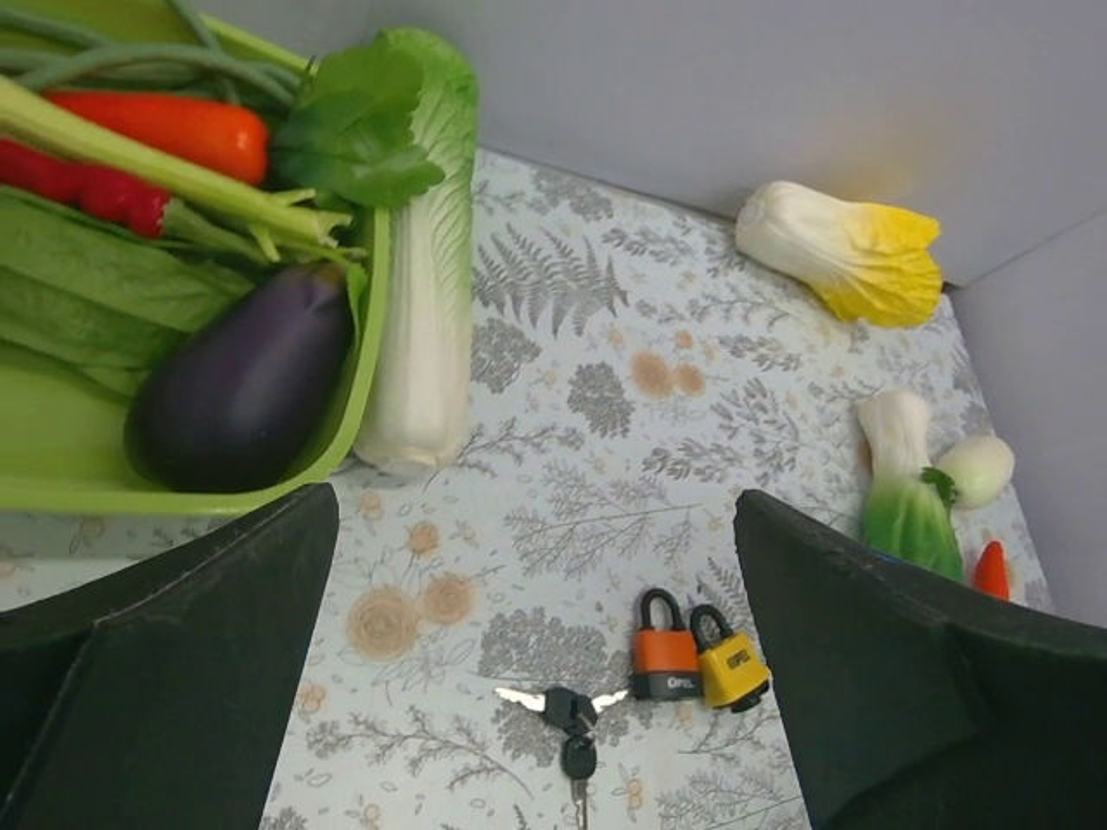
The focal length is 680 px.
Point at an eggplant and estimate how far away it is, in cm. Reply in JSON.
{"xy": [225, 414], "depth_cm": 31.0}
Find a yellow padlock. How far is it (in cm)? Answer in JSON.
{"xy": [735, 675], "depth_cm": 44.6}
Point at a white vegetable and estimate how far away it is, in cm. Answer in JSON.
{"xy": [978, 462], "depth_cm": 64.8}
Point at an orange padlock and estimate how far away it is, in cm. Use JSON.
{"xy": [666, 664], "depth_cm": 43.0}
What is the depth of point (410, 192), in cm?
38.6
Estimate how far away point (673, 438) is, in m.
0.534
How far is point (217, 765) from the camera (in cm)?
9.7
